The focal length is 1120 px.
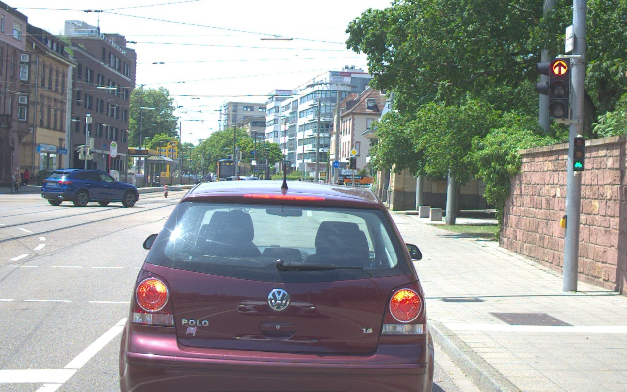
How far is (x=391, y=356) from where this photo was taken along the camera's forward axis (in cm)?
543

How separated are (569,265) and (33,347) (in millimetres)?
10979

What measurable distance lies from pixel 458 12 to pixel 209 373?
22.2 m

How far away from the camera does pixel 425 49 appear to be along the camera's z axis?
89.0 ft

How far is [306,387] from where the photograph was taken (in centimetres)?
533

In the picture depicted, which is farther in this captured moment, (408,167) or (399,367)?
(408,167)

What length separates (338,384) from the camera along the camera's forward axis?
209 inches

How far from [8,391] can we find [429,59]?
2000 cm

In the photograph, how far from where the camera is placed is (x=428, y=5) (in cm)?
2612

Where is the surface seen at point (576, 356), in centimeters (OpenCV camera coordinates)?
(221, 136, 933)

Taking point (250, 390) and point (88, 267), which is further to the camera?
point (88, 267)

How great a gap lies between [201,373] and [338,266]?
95 cm

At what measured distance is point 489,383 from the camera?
8211 mm

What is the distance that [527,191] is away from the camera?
22.0 meters

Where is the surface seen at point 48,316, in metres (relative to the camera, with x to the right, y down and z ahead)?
(-2.69, 1.26, 11.48)

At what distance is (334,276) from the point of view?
544 cm

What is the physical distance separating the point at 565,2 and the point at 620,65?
311 centimetres

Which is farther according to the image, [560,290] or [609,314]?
[560,290]

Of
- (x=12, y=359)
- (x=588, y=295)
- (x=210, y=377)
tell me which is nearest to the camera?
(x=210, y=377)

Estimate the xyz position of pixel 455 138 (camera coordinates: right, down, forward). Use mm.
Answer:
(5046, -1882, 39246)

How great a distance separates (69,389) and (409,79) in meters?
24.7

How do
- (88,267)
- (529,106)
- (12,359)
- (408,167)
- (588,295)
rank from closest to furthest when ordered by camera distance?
(12,359)
(588,295)
(88,267)
(529,106)
(408,167)

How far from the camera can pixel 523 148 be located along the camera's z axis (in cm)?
2206
